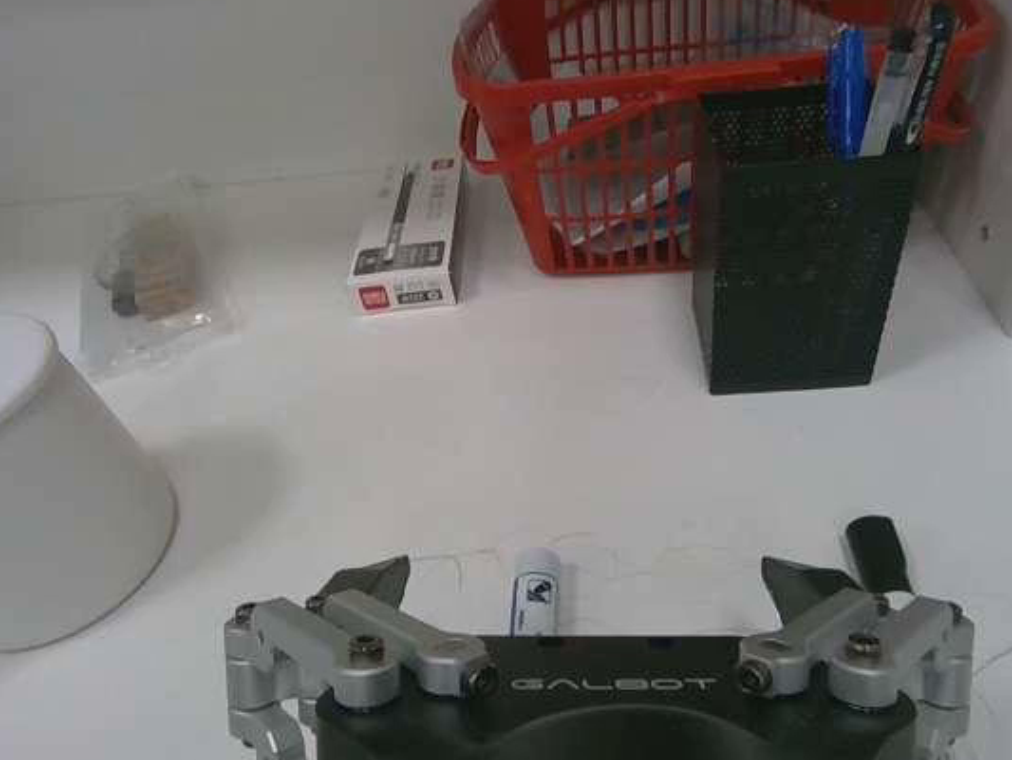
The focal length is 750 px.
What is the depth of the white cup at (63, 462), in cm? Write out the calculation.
Real span ≈ 10.4 cm
Edge pixels: (63, 358), (63, 635)
Span in pixels = 635 - 358 = 277 px
Distance from the camera = focal length · real span / span in pixels = 750 · 10.4 / 277 = 28.2 cm
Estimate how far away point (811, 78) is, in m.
0.314
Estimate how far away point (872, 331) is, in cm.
30.9
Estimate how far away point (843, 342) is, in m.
0.314
